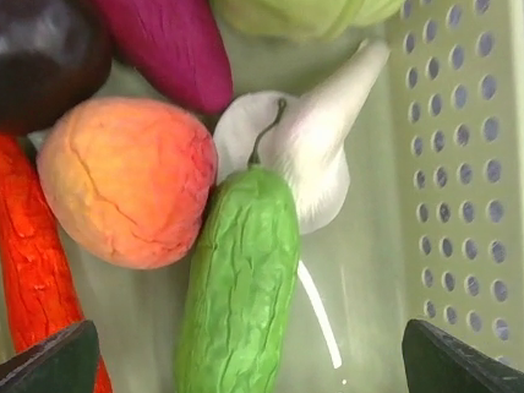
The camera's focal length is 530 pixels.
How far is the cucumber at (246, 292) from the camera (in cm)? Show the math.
Real span ≈ 4.0 cm
Opposite edges: (189, 283), (291, 300)
Apparent span = √((291 - 189)² + (300 - 283)²) = 103 px
Depth = focal length × real span / apparent span = 530 × 4.0 / 103 = 20.6 cm
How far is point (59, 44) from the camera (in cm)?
17.0
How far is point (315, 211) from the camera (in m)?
0.23
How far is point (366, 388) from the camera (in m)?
0.26
